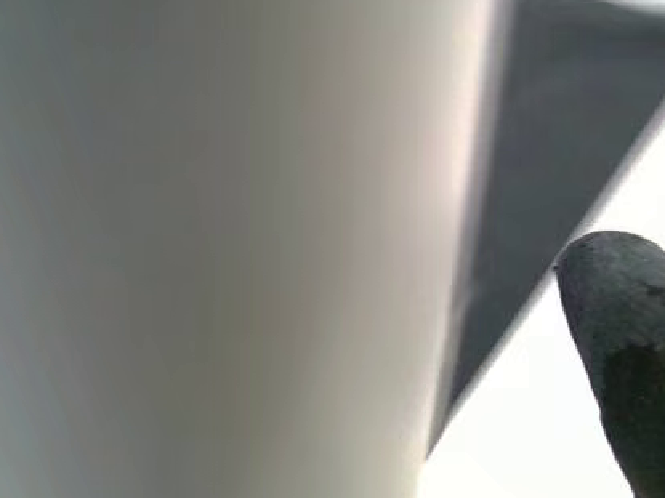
> How far into the scene is the spot at column 287, row 95, counting from the camera? In centimeters, please.
It's about 6.4 cm away.
> Seen from the camera, which is farther off, the spot at column 657, row 442 or the spot at column 61, row 295?
That would be the spot at column 657, row 442.
> Work out how far the spot at column 287, row 95 is from the spot at column 657, row 442. In centimeters, please.
It's about 5.4 cm.
> Quick one: how much further out is the spot at column 596, row 383 than the spot at column 228, row 132? In centimeters, please.
By about 4.4 cm.
> Estimate depth: the spot at column 29, row 426. In centimeters, please.
Roughly 5.7 cm from the viewpoint.
